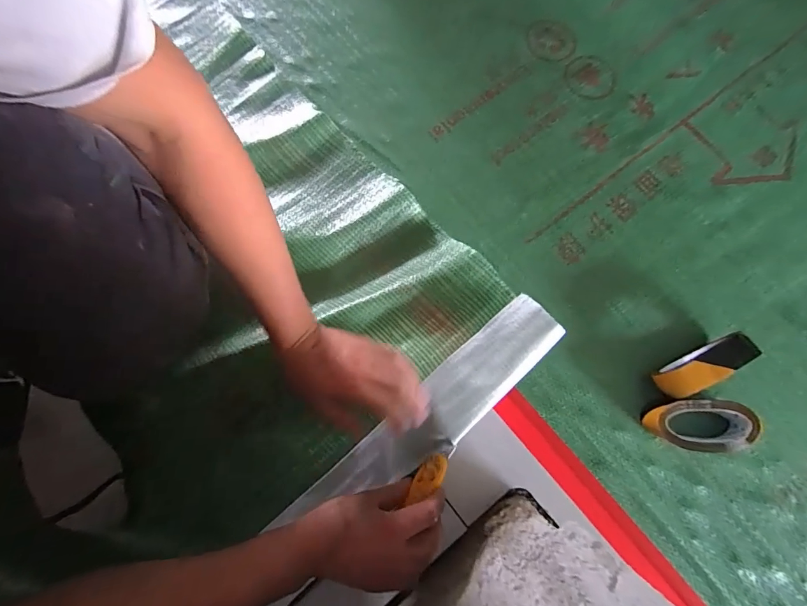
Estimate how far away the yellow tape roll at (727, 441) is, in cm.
50.9
